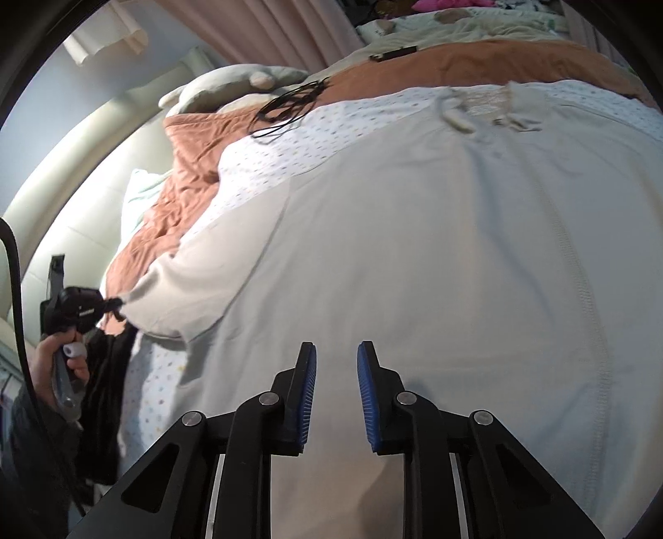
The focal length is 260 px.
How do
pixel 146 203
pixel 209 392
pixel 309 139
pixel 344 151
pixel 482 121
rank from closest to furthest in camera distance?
pixel 209 392 → pixel 482 121 → pixel 344 151 → pixel 309 139 → pixel 146 203

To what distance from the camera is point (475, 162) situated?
21.5 centimetres

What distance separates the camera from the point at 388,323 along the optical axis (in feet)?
0.567

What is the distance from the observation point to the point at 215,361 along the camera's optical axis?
0.225 m

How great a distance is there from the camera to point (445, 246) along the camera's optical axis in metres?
0.184

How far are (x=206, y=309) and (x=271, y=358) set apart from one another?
6.08 inches

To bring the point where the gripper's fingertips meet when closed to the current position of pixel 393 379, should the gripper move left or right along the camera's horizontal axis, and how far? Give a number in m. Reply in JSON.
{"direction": "right", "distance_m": 0.022}

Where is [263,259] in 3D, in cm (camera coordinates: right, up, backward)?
(-8.0, 3.1, -28.8)

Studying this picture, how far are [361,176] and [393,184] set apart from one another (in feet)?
0.177

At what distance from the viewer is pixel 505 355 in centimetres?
12.0

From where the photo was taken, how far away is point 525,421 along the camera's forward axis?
0.304 feet

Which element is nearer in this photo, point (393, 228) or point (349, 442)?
point (349, 442)

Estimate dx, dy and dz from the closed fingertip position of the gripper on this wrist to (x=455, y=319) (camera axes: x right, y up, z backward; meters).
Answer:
(0.077, 0.015, -0.020)

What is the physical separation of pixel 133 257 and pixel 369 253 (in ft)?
2.196

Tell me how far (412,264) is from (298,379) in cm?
13.5

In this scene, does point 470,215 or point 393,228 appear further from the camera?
point 393,228

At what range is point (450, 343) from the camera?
0.466ft

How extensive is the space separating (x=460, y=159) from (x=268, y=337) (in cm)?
26.7

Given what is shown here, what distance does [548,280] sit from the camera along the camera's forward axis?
5.00 inches

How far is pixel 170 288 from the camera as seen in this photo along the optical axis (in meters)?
0.402

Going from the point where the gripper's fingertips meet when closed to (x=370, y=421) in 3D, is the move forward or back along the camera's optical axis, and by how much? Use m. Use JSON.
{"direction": "back", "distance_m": 0.056}

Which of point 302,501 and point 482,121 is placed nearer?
point 302,501

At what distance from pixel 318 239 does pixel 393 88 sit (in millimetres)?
393

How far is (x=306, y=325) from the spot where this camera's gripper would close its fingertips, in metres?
0.081

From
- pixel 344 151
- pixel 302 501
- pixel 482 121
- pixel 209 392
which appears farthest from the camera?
pixel 344 151

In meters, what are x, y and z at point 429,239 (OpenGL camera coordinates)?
(0.078, 0.038, -0.196)

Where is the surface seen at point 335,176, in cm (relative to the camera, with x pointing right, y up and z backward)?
(0.3, 14.9, -32.5)
